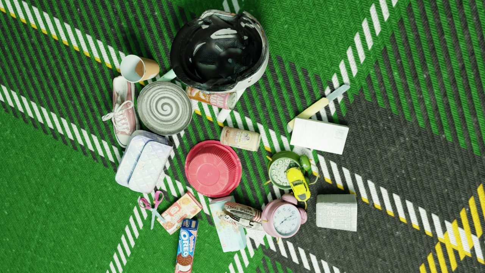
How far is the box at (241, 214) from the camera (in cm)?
107.8
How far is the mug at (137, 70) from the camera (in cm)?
104.7
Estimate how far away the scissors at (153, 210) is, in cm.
117.9
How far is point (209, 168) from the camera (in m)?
1.069
